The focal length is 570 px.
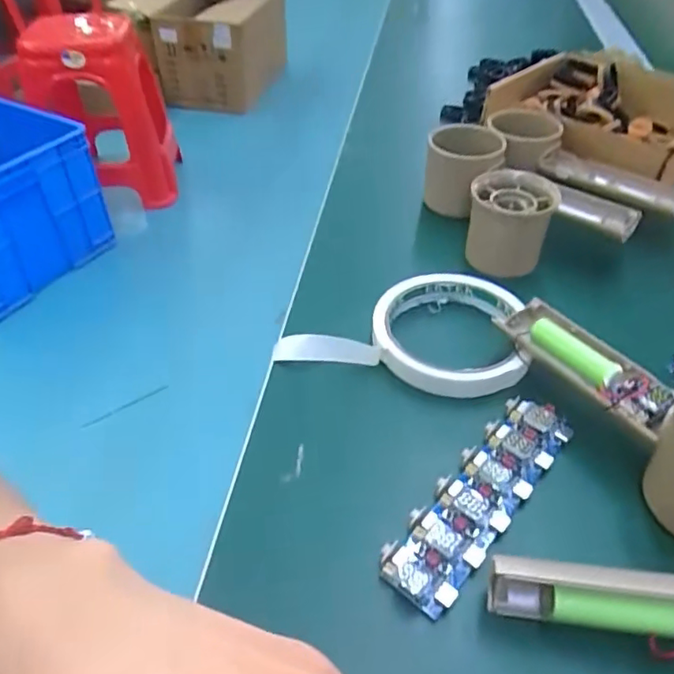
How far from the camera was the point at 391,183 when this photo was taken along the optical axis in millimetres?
1545

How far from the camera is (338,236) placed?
68.36 inches

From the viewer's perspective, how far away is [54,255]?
56.20 inches

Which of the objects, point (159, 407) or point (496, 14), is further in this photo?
point (159, 407)

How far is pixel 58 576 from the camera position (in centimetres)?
16.7

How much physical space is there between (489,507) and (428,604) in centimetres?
5.4

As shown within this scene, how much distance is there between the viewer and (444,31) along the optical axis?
1048 millimetres

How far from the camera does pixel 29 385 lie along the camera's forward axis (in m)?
1.564

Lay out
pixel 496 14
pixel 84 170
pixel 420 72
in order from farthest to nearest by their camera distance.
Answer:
pixel 84 170
pixel 420 72
pixel 496 14

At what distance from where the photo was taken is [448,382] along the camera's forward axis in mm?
315

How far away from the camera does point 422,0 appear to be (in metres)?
0.917

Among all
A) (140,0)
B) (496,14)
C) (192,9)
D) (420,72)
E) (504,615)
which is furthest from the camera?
(192,9)

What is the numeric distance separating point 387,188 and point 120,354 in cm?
90.6

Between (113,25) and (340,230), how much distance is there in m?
0.769

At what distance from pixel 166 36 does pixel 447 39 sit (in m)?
0.989

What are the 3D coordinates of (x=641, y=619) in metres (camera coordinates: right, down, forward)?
(0.111, 0.103, 0.209)

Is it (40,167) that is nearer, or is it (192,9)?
(40,167)

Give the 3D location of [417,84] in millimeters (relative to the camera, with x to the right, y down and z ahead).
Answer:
(174, -543, 1228)

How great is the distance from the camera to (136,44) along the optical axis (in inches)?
54.56

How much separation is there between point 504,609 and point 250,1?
2.052 metres

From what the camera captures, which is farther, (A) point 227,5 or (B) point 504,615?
(A) point 227,5

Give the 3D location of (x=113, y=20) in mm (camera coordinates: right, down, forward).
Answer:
(-522, -738, 1335)

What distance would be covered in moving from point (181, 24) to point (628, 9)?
123.0 cm
